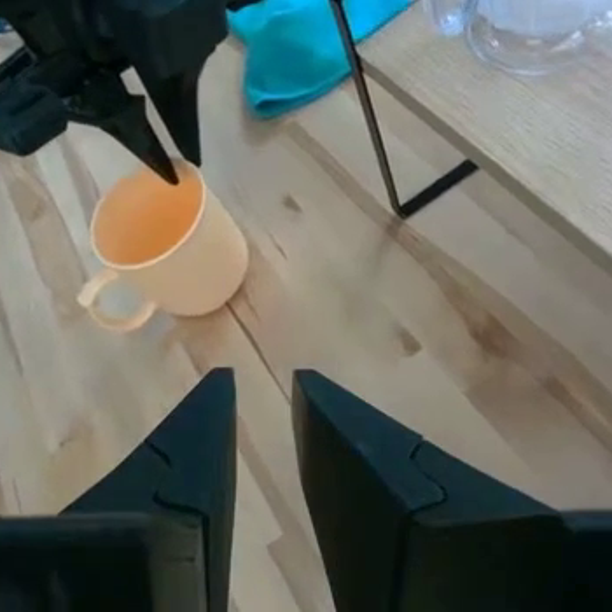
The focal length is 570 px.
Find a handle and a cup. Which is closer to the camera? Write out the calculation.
Handle: pixel (123, 324), depth ~ 44.0 cm
Cup: pixel (187, 261), depth ~ 35.6 cm
Depths: 35.6 < 44.0
Closer to the camera: cup
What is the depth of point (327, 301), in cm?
38.7
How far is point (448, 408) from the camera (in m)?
0.325
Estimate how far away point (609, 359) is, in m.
0.302
